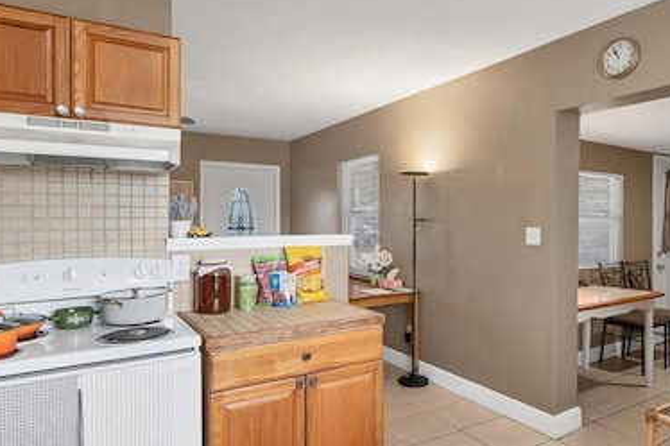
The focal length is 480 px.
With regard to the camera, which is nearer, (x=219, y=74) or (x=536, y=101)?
(x=536, y=101)

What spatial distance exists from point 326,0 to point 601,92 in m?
1.59

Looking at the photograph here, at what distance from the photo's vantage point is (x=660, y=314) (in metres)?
4.19

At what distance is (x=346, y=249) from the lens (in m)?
2.81

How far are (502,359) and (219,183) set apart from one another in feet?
14.4

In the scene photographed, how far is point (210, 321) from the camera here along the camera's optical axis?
220 cm

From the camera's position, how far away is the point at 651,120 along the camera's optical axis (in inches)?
154

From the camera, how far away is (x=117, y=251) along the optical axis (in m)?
2.37

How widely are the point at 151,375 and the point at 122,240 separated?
2.79 feet

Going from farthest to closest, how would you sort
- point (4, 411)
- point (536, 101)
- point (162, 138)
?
1. point (536, 101)
2. point (162, 138)
3. point (4, 411)

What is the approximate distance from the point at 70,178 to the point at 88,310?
61cm

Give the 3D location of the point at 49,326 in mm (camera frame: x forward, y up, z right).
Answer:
(2085, -409, -1093)

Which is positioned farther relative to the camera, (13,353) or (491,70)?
(491,70)

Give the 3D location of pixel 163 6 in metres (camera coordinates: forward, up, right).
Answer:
(2.44, 1.02, -0.78)

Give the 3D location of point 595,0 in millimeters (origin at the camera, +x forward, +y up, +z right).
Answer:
(2285, 1131, 1331)

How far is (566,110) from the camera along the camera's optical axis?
2783mm

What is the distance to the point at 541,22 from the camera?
2575mm

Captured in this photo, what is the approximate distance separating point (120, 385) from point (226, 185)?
4.98 metres

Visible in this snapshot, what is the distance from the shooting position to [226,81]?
4.04m

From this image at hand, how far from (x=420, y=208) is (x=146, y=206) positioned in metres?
2.35

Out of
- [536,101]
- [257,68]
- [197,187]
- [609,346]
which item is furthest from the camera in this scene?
[197,187]

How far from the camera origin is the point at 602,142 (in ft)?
16.0

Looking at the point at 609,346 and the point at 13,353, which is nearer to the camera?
the point at 13,353
